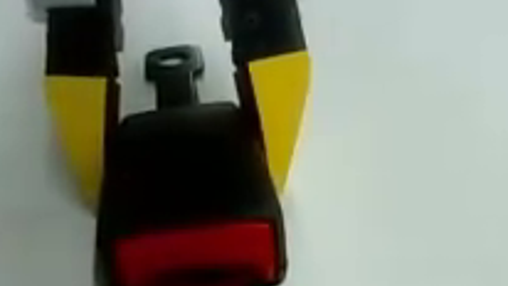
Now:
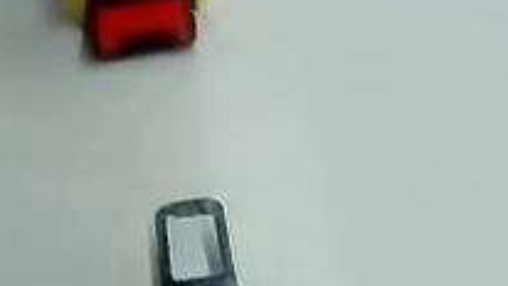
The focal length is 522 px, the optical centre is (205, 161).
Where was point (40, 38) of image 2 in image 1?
[44, 188]
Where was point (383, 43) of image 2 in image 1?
out of view
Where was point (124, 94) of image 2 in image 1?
out of view
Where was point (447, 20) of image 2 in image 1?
out of view
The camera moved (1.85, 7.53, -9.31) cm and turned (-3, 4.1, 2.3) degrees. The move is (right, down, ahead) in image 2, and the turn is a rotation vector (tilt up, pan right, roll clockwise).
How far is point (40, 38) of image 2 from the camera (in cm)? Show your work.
Same point in image 1: (44, 188)
Lens distortion: too large to triangulate
Depth ≈ 28.8 cm
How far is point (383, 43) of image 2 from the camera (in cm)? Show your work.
Same point in image 1: out of view, so can't triangulate
Depth ≈ 26.7 cm
